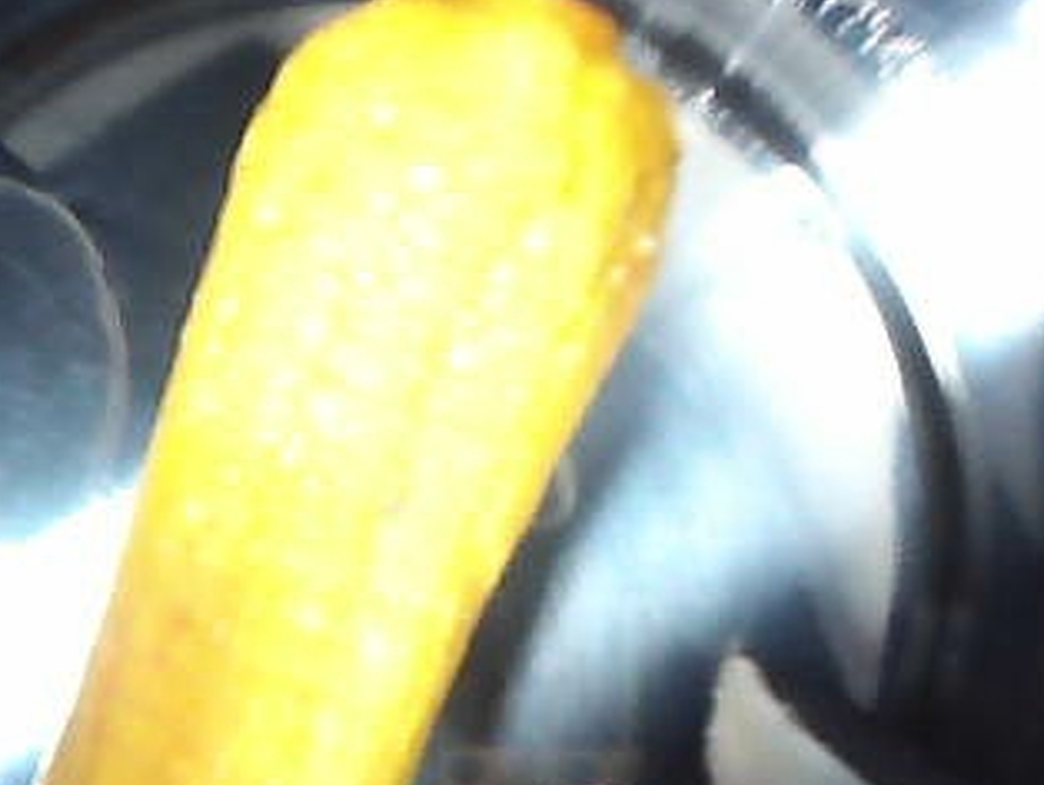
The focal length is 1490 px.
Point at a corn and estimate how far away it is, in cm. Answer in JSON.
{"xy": [437, 241], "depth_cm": 12.2}
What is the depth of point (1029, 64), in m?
0.14
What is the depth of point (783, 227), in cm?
16.3
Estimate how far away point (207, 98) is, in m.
0.17
